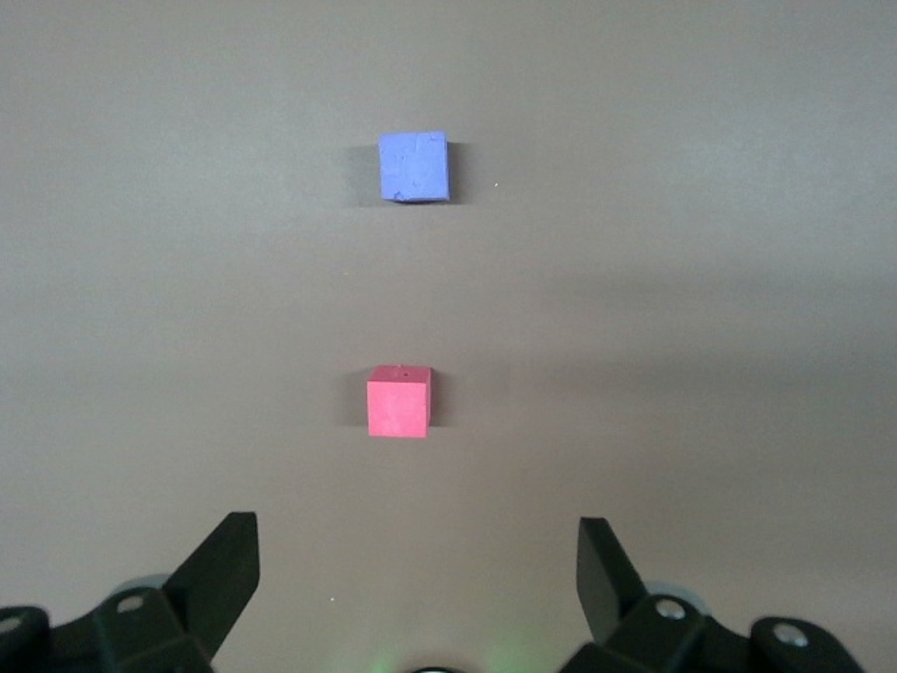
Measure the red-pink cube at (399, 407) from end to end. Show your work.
Physical size ≈ 7.5 cm
Edge pixels: (399, 366), (399, 436)
Size in pixels = 436 - 366 = 70 px
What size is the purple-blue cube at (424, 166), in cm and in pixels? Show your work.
Physical size ≈ 6.2 cm
Edge pixels: (381, 168), (448, 166)
Size in pixels = √((448 - 381)² + (168 - 166)²) = 67 px
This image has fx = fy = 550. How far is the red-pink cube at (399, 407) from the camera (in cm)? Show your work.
Distance from the camera = focal length · physical size / size in pixels = 550 · 7.5 / 70 = 58.9 cm
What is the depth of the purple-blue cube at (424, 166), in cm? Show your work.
Distance from the camera = focal length · physical size / size in pixels = 550 · 6.2 / 67 = 50.9 cm
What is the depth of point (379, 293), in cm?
58.9
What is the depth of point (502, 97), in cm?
54.0
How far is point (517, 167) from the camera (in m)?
0.55
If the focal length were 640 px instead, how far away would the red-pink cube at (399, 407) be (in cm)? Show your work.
Distance from the camera = focal length · physical size / size in pixels = 640 · 7.5 / 70 = 68.6 cm
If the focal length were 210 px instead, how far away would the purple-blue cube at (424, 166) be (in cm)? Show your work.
Distance from the camera = focal length · physical size / size in pixels = 210 · 6.2 / 67 = 19.4 cm
